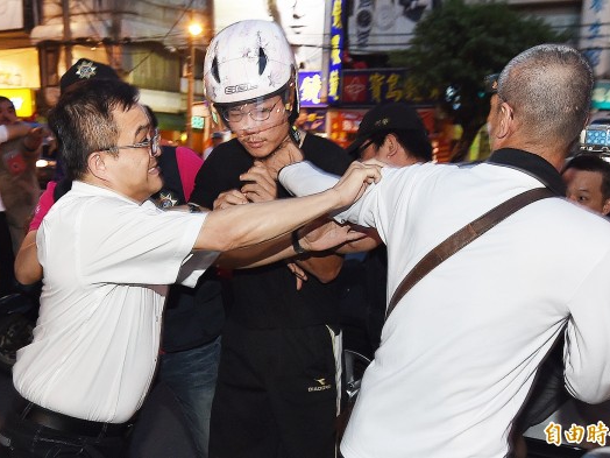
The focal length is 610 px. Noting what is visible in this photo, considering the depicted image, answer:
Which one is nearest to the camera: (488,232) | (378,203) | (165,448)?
(488,232)

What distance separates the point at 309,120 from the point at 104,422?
67.1 feet

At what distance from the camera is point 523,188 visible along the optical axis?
1.46 meters

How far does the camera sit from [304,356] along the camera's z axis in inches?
90.8

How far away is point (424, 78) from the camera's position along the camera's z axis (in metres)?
18.4

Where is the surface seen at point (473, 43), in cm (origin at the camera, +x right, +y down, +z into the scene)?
(473, -520, 1714)

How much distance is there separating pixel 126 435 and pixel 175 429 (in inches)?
86.1

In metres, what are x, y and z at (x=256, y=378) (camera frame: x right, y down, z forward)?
(-0.19, 0.58, 2.36)

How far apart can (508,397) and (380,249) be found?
1978 mm

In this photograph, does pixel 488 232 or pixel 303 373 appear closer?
pixel 488 232

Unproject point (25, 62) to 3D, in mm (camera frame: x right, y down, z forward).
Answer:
(-12127, -7211, 26229)

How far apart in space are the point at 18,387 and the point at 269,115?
129cm

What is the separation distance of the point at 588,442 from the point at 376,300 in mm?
1341

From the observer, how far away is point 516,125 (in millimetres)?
1586

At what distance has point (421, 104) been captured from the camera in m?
19.9

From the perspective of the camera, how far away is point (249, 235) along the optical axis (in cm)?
181

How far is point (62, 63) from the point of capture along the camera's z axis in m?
24.8

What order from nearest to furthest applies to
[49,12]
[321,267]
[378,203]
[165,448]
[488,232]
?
1. [488,232]
2. [378,203]
3. [321,267]
4. [165,448]
5. [49,12]

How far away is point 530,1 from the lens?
19884mm

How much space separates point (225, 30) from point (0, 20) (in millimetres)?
28491

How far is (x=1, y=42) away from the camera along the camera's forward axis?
27.2 metres

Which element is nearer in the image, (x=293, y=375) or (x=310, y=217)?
(x=310, y=217)

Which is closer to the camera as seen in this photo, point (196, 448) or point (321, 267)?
point (321, 267)
